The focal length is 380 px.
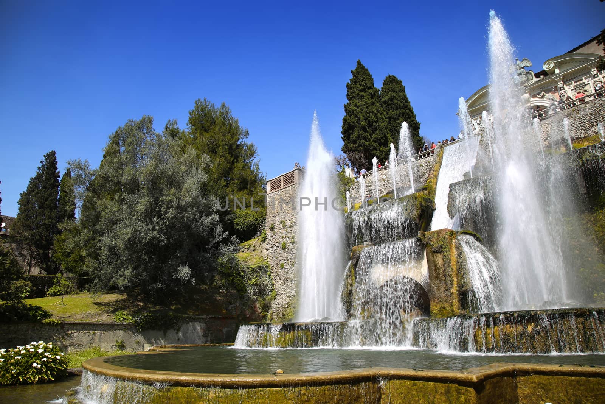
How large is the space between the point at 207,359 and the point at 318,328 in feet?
11.3

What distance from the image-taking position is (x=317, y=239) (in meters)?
17.7

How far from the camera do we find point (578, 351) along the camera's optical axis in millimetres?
6094

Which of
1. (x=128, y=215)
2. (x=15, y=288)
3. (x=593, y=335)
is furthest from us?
(x=128, y=215)

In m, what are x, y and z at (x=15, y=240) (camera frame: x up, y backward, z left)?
(-2.66, -26.25, 20.03)

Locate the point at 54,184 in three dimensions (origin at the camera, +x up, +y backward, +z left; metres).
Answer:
(1.27, -28.19, 18.59)

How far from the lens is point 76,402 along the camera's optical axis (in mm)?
5461

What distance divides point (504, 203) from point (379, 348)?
7788 millimetres

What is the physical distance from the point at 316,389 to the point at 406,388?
35.2 inches

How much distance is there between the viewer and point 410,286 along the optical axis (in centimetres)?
1107

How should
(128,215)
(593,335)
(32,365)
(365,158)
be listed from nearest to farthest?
(593,335)
(32,365)
(128,215)
(365,158)

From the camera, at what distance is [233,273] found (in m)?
18.1

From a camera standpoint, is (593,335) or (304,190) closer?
(593,335)

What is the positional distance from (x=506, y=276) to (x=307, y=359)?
8454 millimetres

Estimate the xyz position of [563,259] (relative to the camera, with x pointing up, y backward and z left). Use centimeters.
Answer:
(-182, -1187, -823)

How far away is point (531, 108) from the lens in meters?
20.3

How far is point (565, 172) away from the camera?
12.5 metres

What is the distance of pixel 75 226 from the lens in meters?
16.2

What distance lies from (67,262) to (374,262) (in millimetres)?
15413

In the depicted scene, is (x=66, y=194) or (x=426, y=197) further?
(x=66, y=194)

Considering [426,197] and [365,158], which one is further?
[365,158]

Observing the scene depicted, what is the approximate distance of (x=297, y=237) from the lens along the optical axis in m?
18.6

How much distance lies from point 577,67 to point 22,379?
95.5 feet
